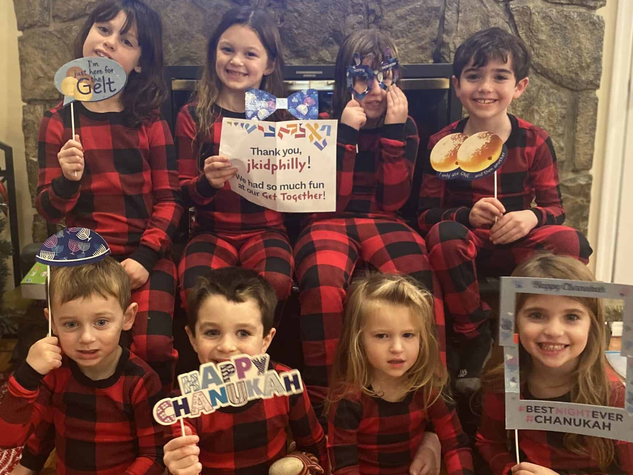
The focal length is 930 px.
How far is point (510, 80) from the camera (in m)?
1.787
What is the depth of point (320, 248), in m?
1.756
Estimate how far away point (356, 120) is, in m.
1.786
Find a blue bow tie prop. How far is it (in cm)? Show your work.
Position in the image: (291, 103)
Edge pixels: (244, 103), (319, 104)
Size in pixels = √((319 - 244)² + (104 - 103)²) = 75 px
Physical size ≈ 14.0 cm
Distance = focal length × physical size / size in pixels = 930 × 14.0 / 75 = 173.6 cm
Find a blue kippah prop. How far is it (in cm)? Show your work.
Position in the image: (73, 248)
Edge pixels: (37, 253), (105, 244)
Size in pixels = √((105 - 37)² + (253 - 244)²) = 69 px
Physical size ≈ 10.7 cm
Distance = focal length × physical size / size in pixels = 930 × 10.7 / 69 = 144.2 cm
